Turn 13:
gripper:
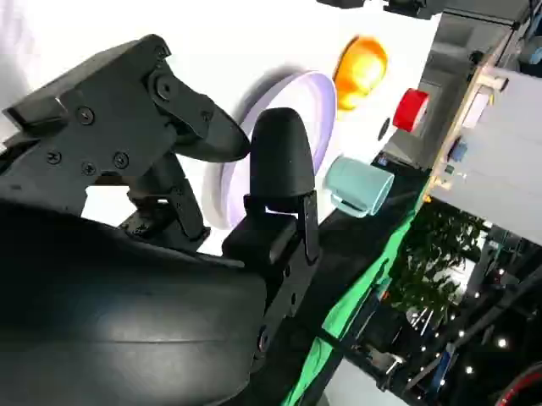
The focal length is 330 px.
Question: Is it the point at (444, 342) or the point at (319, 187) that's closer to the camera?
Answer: the point at (319, 187)

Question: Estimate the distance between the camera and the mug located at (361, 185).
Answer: ~0.55m

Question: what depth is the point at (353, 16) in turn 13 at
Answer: ~0.38m

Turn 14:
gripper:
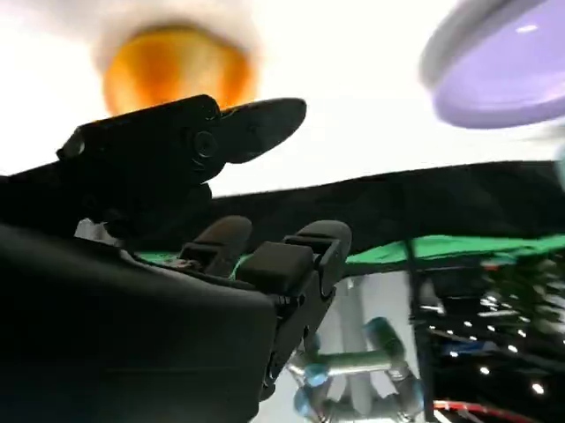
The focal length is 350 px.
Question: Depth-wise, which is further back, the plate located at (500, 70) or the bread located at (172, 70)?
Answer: the plate

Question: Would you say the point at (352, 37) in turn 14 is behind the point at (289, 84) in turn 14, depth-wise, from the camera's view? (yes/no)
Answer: no

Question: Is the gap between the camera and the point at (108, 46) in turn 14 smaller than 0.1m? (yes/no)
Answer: no

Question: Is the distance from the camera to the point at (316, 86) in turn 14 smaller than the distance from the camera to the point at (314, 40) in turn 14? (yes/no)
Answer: no

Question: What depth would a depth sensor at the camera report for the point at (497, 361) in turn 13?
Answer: ~3.89m

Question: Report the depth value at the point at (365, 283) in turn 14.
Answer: ~1.61m

